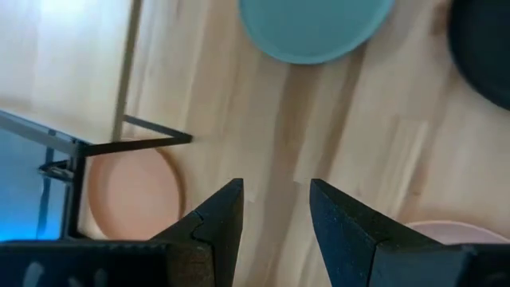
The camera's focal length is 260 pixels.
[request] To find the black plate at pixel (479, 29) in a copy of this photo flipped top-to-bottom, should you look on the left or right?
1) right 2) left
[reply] 1
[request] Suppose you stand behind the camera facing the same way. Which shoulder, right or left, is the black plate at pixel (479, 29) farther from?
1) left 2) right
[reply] 1
